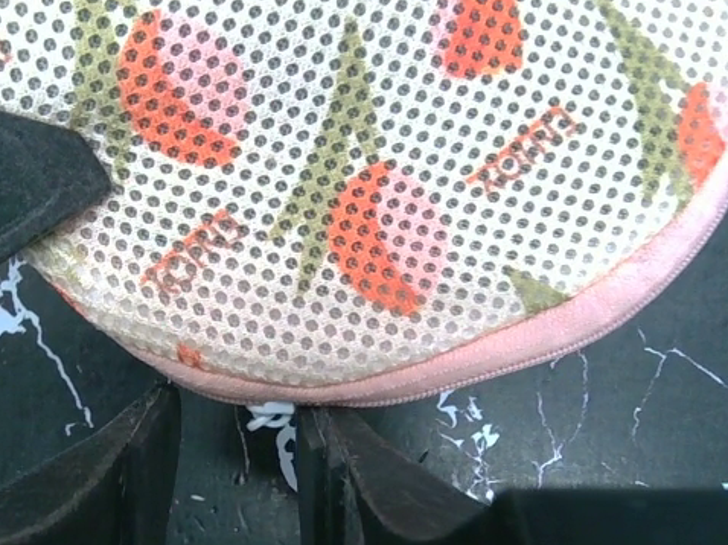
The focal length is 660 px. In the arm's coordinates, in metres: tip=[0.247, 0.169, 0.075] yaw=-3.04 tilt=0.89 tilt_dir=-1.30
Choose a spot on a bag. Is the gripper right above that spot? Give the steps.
Bag: at (425, 139)
Spot straight below the gripper: (235, 397)
Error right in the picture ≈ 0.041 m
Error up in the picture ≈ 0.051 m
Picture right, in the arm's axes = (cos(yaw), sin(yaw)) = (cos(-3.04), sin(-3.04)) = (-0.995, -0.101)
Picture up, in the arm's axes = (-sin(yaw), cos(yaw)) = (0.101, -0.995)
Move = error right · picture right + error up · picture up = 0.041 · (-0.995, -0.101) + 0.051 · (0.101, -0.995) = (-0.036, -0.055) m
New position = tip + move = (0.247, 0.169) + (-0.036, -0.055) = (0.211, 0.114) m
Distance to move = √((-0.036)² + (-0.055)²) = 0.066 m
Lined up (within 0.02 m)? 0.066 ≥ 0.02, so no
